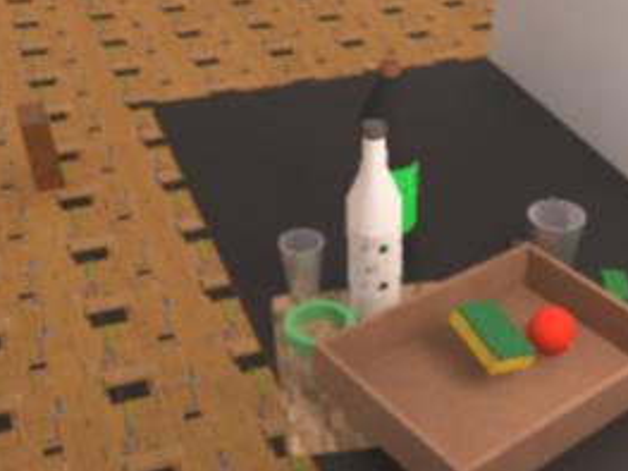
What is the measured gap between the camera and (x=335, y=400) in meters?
1.230

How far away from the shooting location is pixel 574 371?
126.0 cm

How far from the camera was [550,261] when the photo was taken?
4.476 feet

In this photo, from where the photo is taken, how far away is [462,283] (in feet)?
4.402

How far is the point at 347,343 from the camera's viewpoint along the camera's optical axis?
1253 millimetres

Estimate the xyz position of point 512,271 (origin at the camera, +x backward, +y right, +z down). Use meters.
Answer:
(-1.402, 0.303, 0.054)

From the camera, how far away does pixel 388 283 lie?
134.7 cm

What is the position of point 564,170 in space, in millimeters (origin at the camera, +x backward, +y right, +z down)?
(-1744, 476, -124)

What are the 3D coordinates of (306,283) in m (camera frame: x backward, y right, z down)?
(-1.418, -0.009, 0.073)

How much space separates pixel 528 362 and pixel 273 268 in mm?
463

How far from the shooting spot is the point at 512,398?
1222mm

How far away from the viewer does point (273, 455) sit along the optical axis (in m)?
2.379

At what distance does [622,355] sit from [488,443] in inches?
10.77

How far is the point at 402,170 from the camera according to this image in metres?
1.445
